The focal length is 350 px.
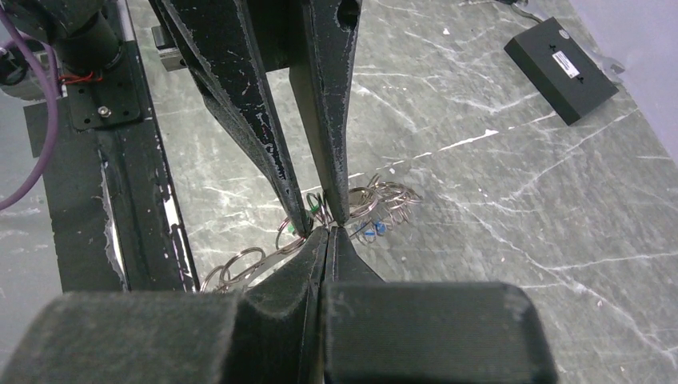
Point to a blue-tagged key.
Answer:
(380, 228)

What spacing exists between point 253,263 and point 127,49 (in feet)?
1.030

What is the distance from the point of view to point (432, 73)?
508 millimetres

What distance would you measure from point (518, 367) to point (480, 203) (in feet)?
1.499

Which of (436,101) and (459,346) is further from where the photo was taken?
(436,101)

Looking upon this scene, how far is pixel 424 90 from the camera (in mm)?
496

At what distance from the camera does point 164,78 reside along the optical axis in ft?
1.418

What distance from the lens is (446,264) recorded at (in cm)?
42.1

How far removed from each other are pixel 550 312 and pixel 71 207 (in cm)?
56.3

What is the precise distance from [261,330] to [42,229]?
1.420ft

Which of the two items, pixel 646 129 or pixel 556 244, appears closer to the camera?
pixel 556 244

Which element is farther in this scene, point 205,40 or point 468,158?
point 468,158

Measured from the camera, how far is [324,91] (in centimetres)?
11.6

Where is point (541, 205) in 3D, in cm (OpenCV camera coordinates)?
(26.9, 2.0, 47.2)

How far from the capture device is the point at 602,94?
52.4cm

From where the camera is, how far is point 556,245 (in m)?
0.456

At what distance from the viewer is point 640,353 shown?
43.0cm

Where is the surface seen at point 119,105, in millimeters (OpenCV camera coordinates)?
(-264, -100, 402)
